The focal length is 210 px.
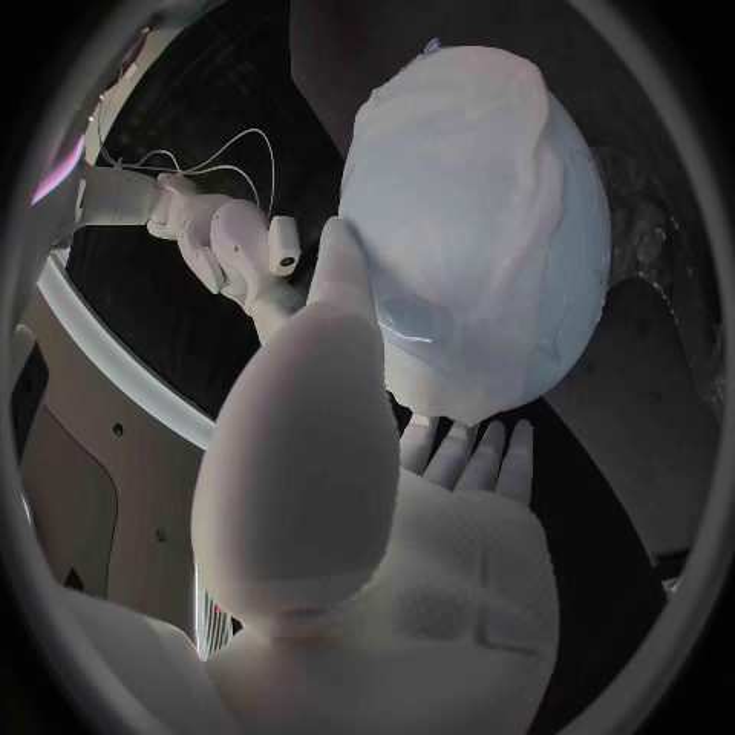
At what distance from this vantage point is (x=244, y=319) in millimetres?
908
